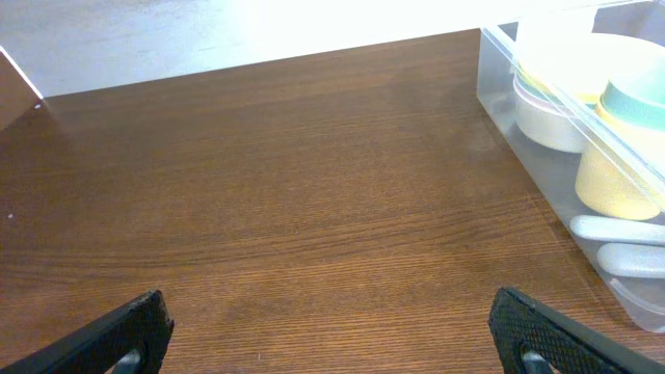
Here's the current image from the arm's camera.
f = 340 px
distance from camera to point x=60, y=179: 16.2 in
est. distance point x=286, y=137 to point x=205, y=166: 3.9 in
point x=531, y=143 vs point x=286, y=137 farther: Point x=286, y=137
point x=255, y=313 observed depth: 9.8 in
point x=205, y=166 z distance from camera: 15.2 in
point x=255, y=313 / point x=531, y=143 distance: 10.5 in
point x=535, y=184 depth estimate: 11.8 in
